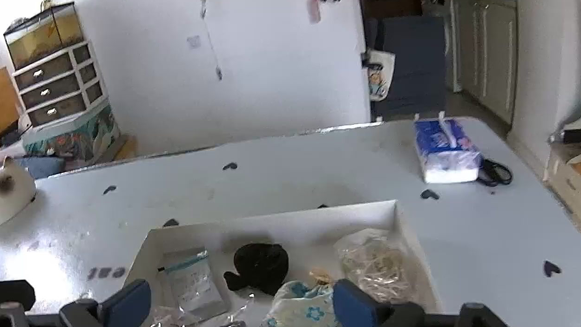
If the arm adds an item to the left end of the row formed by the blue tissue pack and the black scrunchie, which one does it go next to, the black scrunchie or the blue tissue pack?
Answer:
the black scrunchie
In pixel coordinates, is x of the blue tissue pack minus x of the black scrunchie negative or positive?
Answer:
positive
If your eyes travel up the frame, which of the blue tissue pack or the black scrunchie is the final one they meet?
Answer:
the blue tissue pack
